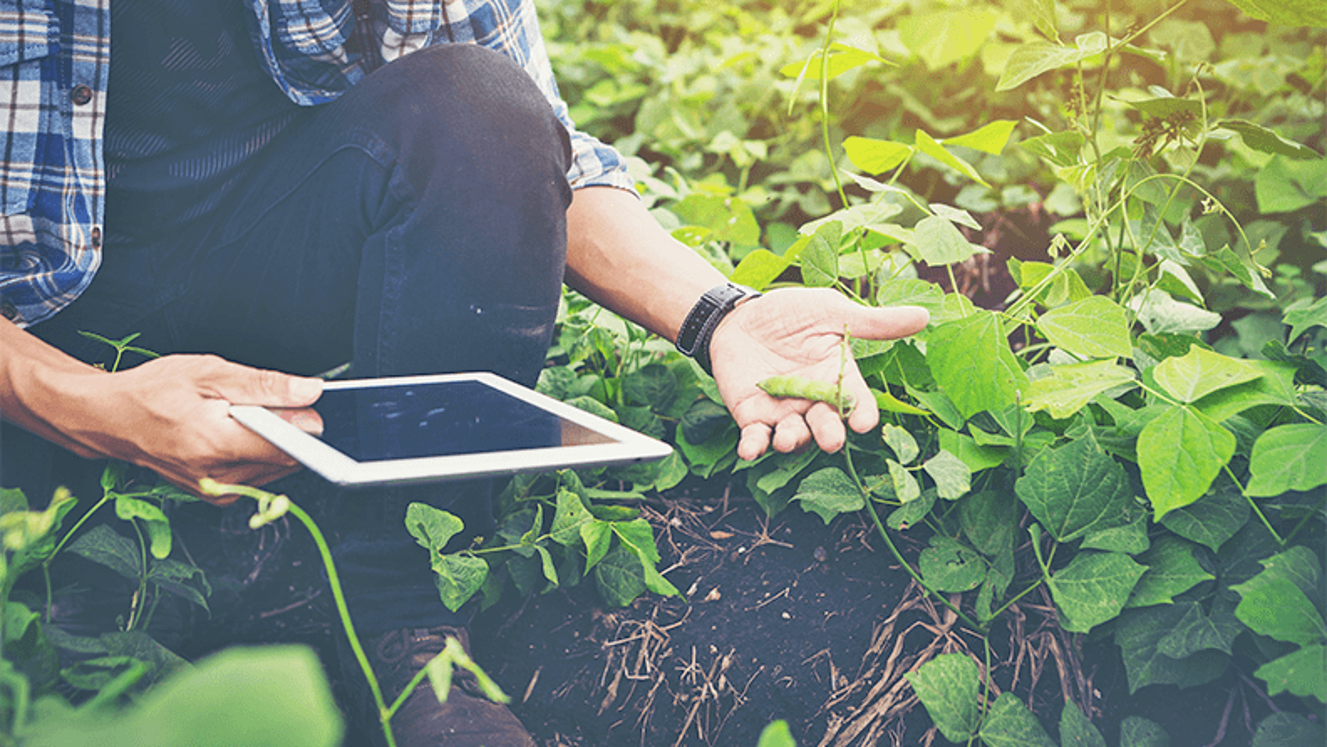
> Please compare the tablet and the wristwatch and say which is nearer to the camera.
the tablet
> Find the true width of the pea pod @ column 806, row 391. Report lengths in cm.
1.4 cm
> Estimate the actual length of the pea pod @ column 806, row 391. Report lengths in cm.
6.3 cm
> In person, which is bigger, the tablet screen or the tablet?
the tablet
